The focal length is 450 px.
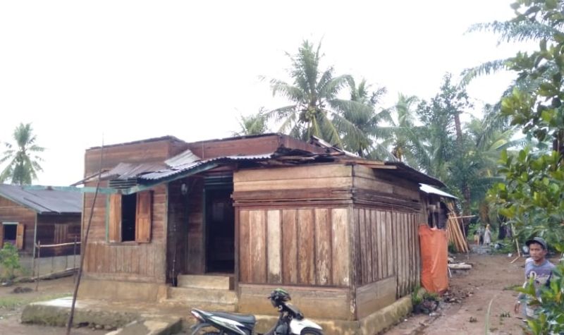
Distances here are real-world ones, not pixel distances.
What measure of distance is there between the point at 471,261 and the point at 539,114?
18297 mm

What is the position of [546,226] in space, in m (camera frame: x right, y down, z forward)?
(1.32, 0.30, 2.24)

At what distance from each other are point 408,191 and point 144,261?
632cm

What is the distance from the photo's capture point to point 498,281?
14.1m

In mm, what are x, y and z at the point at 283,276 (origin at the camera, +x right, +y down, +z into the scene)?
(19, 1971, 8078)

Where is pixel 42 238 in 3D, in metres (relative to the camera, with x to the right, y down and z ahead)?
(-10.15, 3.02, 18.98)

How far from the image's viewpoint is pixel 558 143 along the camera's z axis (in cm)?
246

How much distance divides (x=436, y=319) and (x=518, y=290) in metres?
7.80

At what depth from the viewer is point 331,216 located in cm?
781

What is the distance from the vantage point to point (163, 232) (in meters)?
9.83

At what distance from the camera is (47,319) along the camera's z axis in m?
9.41

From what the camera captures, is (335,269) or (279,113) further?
(279,113)

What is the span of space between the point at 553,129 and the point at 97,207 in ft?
34.0

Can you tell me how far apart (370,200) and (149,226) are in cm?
491

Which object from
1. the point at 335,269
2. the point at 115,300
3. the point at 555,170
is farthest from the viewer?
the point at 115,300

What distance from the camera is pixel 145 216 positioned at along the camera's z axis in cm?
1002

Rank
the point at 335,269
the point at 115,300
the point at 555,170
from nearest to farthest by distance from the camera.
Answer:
the point at 555,170, the point at 335,269, the point at 115,300

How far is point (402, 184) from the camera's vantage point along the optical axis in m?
10.3

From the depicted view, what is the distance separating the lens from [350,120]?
23391 millimetres

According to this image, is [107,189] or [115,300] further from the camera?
[115,300]

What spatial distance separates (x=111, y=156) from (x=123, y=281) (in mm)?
3070

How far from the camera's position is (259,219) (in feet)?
27.5

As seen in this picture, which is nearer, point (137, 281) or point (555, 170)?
point (555, 170)
